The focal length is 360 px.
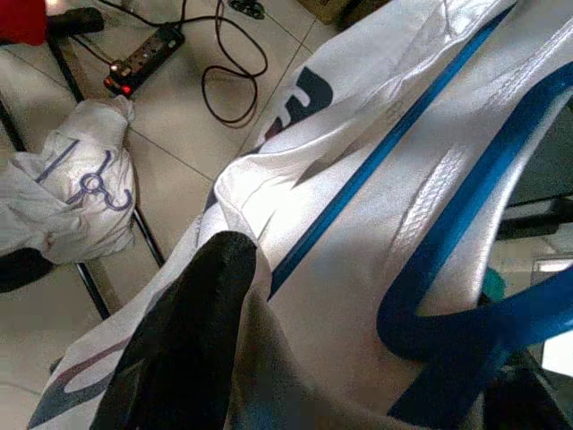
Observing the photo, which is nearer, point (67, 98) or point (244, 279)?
point (244, 279)

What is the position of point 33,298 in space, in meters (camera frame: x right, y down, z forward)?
(-0.499, 0.172, 0.708)

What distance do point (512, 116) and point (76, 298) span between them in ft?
2.74

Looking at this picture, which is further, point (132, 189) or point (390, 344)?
point (132, 189)

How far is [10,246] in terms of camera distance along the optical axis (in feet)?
2.24

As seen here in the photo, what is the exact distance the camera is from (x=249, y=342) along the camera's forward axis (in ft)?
0.27

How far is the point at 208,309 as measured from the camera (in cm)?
6.9

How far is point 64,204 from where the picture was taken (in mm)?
724

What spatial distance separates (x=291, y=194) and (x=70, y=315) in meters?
0.75

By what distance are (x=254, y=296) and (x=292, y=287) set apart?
0.105ft

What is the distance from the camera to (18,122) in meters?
0.74

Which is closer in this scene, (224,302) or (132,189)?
(224,302)

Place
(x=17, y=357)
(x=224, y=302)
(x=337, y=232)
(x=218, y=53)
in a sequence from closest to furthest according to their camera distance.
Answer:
1. (x=224, y=302)
2. (x=337, y=232)
3. (x=17, y=357)
4. (x=218, y=53)

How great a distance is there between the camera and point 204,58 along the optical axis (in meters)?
0.94

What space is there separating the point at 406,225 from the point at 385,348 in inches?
1.42

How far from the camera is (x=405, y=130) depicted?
0.15 meters

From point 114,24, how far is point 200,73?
0.727ft

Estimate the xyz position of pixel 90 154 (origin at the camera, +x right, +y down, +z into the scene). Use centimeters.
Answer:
(-41.2, -12.1, 75.8)

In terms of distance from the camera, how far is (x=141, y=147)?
33.34 inches

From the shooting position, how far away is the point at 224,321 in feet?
0.23

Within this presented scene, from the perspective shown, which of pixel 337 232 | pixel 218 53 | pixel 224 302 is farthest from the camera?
pixel 218 53

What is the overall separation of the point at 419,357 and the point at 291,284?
58 millimetres

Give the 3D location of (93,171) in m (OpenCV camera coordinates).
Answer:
(-0.405, -0.085, 0.756)
